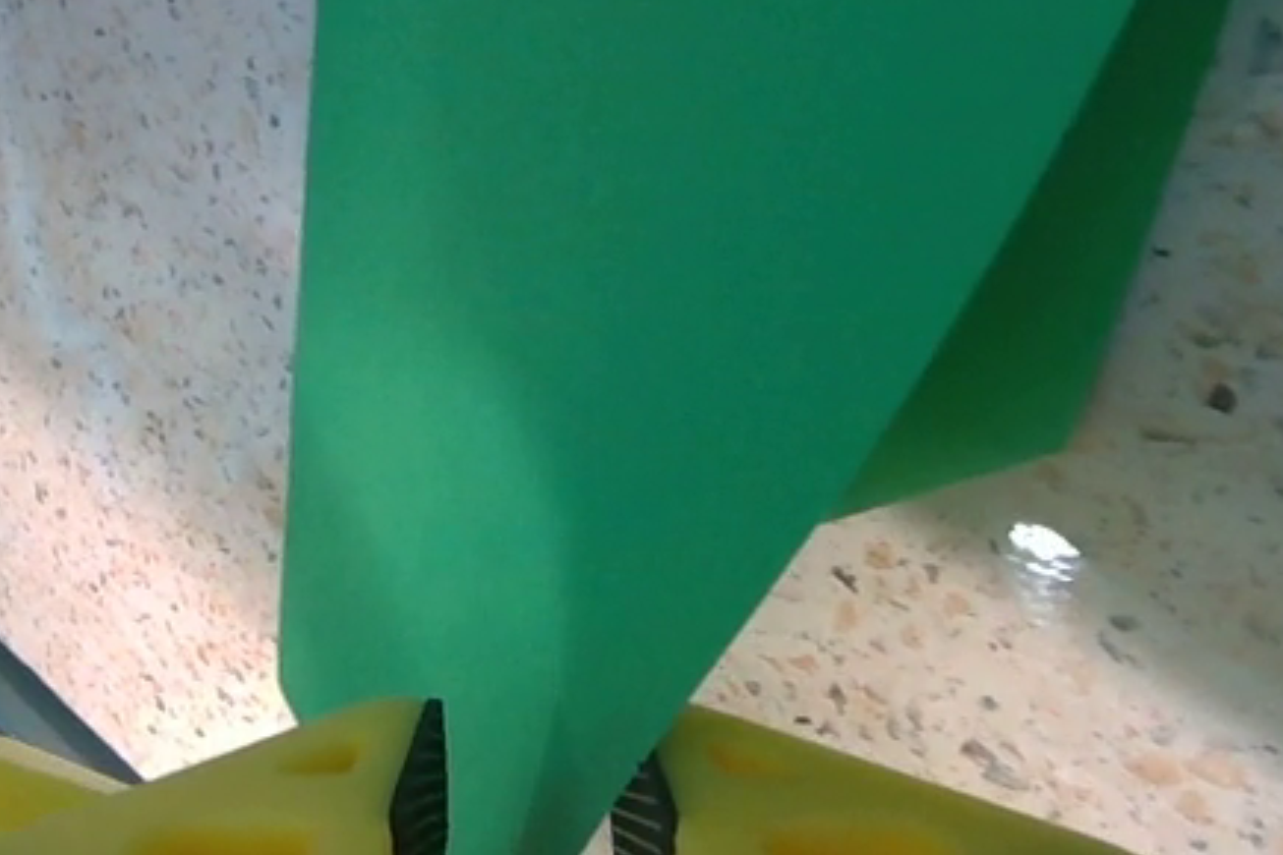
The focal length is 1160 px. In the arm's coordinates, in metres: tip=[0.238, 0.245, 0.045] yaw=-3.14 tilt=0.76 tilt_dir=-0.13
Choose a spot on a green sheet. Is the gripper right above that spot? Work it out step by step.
Green sheet: pixel (753, 98)
Where the gripper would land: (791, 555)
Offset right in the picture: about -0.004 m
Offset up in the picture: about 0.048 m
Picture right, in the arm's axes = (cos(yaw), sin(yaw)) = (cos(-3.14), sin(-3.14)) = (-1.000, -0.002)
Picture up, in the arm's axes = (-sin(yaw), cos(yaw)) = (0.002, -1.000)
Move = offset right * picture right + offset up * picture up = -0.004 * (-1.000, -0.002) + 0.048 * (0.002, -1.000) = (0.004, -0.048) m
Goal = tip + move = (0.238, 0.245) + (0.004, -0.048) = (0.242, 0.197) m
Length of the move = sqrt(0.004^2 + (-0.048)^2) = 0.048 m
Lined up (within 0.02 m)? 0.048 >= 0.02, so no
